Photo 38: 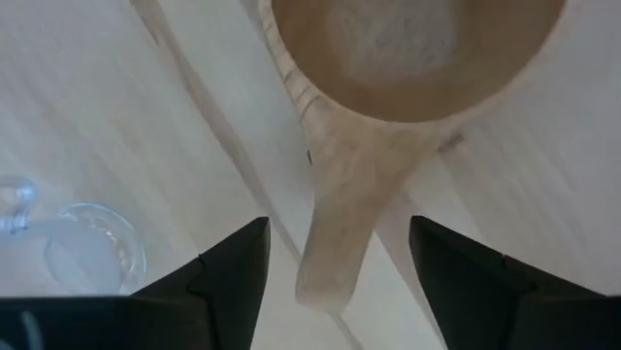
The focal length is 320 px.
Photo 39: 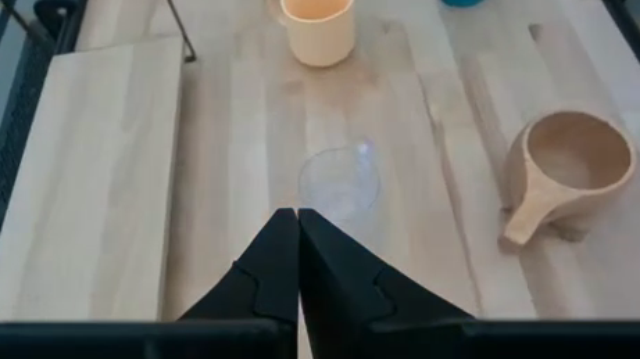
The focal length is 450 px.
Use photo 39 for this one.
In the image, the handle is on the right.
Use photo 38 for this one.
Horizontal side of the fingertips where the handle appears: left
